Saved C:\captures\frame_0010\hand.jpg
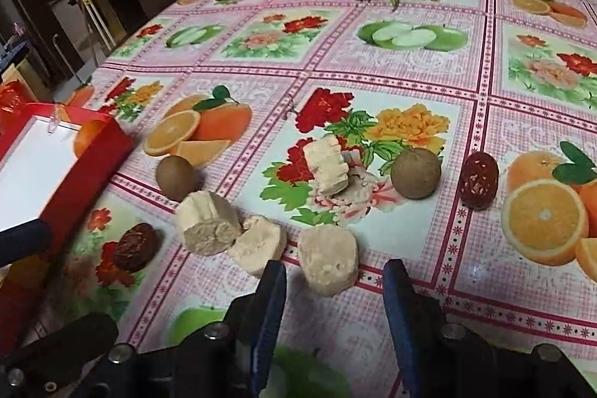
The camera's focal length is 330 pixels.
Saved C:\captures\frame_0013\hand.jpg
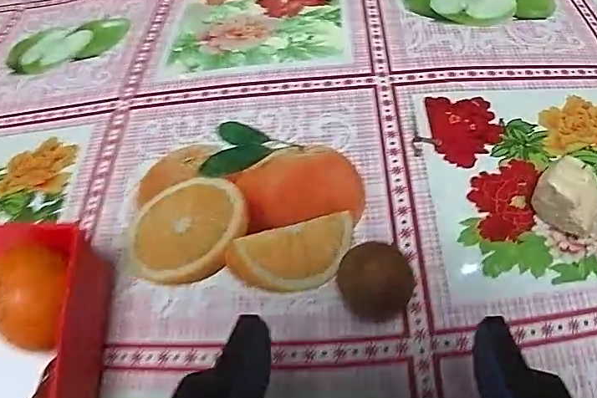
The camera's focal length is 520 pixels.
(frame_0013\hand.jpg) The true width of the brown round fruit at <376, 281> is 22 millimetres.
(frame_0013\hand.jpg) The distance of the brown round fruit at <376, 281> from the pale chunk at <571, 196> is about 70 millimetres.
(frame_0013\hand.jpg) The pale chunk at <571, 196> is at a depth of 160 millimetres.
